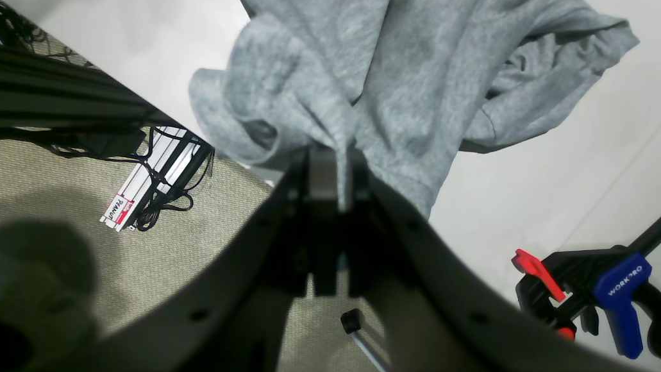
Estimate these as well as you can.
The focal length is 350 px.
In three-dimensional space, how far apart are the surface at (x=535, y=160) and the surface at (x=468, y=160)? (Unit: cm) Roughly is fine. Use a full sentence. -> Going straight from the surface at (x=535, y=160) to the surface at (x=468, y=160) covers 6 cm.
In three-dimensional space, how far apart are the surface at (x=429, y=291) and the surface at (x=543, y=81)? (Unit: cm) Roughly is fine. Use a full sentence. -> Going straight from the surface at (x=429, y=291) to the surface at (x=543, y=81) covers 29 cm.
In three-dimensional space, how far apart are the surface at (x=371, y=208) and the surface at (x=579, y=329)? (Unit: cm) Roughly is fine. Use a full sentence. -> Going straight from the surface at (x=371, y=208) to the surface at (x=579, y=329) covers 38 cm.
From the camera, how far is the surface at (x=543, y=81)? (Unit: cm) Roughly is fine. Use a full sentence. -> In camera coordinates, the surface at (x=543, y=81) has a depth of 28 cm.
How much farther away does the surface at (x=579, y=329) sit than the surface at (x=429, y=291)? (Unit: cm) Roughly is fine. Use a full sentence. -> From the camera, the surface at (x=579, y=329) is more distant than the surface at (x=429, y=291) by 29 cm.
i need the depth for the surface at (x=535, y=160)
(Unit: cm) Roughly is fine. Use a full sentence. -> The camera's distance to the surface at (x=535, y=160) comes out to 31 cm.
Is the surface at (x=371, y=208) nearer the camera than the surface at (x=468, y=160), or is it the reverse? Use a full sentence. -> The surface at (x=371, y=208) and the surface at (x=468, y=160) differ in depth, and the closer of them is the surface at (x=371, y=208).
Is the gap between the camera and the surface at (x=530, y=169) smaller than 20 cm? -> Nope.
